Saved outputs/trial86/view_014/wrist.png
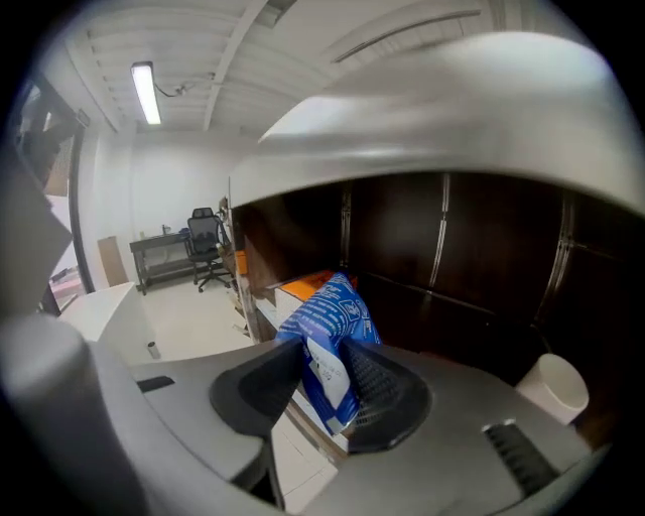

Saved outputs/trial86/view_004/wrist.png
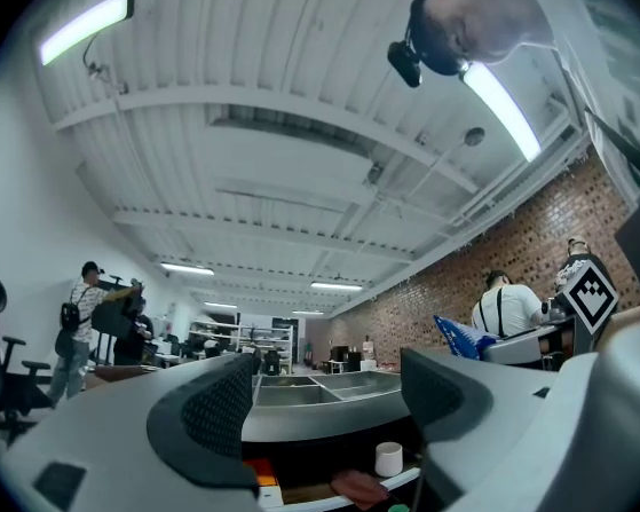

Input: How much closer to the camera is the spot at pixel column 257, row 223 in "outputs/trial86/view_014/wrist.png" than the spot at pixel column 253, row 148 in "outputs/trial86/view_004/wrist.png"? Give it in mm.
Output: 891
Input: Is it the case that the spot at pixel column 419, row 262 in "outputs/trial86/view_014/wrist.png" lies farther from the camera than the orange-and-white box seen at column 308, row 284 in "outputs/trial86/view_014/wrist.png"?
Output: yes
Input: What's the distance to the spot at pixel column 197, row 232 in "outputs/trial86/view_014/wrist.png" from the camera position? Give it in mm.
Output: 1937
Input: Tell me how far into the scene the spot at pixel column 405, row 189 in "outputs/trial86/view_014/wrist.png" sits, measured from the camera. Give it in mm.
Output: 425
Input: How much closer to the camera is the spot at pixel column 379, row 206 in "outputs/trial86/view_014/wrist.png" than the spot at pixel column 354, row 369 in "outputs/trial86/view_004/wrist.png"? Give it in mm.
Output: 3531
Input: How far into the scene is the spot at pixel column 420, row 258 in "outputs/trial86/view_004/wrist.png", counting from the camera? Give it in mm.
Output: 3130
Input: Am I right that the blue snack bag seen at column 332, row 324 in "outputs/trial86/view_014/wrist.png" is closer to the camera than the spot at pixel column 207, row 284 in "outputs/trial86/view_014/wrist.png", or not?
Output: yes
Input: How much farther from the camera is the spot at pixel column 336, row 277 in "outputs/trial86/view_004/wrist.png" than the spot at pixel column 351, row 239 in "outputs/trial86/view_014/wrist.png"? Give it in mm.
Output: 3769
